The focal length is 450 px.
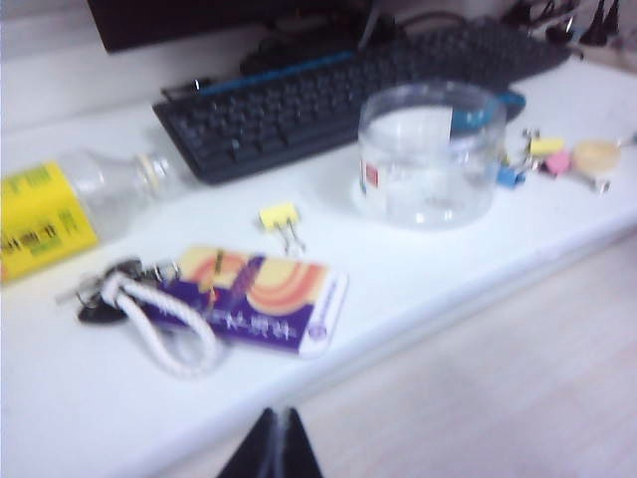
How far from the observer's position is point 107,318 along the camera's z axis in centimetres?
26.2

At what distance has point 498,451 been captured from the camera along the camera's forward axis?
0.818 ft

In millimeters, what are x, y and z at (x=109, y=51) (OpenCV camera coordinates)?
(-207, -181, 434)

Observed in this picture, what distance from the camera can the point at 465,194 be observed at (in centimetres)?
29.9

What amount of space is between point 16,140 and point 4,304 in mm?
281

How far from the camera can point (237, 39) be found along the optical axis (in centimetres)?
56.7

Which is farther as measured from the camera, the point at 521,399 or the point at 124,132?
the point at 124,132

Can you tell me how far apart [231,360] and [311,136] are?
22.8 centimetres

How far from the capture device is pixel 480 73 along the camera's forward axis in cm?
47.3

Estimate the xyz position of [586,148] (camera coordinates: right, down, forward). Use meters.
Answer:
(0.204, -0.072, 0.357)

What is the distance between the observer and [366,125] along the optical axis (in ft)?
1.00

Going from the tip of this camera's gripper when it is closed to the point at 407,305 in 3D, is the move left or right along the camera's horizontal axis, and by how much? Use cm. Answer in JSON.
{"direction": "right", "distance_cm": 5.6}

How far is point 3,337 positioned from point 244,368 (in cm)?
14.9

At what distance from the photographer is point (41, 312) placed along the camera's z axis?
0.28 metres

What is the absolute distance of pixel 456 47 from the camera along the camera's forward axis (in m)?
0.52

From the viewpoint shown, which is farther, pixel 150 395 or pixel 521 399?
pixel 521 399

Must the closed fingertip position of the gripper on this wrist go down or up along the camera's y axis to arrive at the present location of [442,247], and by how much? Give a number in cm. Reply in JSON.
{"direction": "up", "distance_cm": 3.3}

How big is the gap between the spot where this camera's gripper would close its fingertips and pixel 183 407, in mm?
145

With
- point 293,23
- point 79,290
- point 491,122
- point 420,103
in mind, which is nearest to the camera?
point 79,290

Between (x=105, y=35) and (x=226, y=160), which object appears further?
(x=105, y=35)

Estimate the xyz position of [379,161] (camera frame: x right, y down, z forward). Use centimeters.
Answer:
(3.4, -5.1, 29.5)

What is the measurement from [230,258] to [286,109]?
0.19 m

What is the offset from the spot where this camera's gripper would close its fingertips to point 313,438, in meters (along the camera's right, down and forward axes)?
(0.001, 0.077, 0.168)

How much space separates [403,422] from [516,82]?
1.290 feet

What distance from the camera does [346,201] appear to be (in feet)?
1.14

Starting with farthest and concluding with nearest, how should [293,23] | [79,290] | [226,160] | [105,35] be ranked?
1. [293,23]
2. [105,35]
3. [226,160]
4. [79,290]

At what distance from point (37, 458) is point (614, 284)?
0.37 m
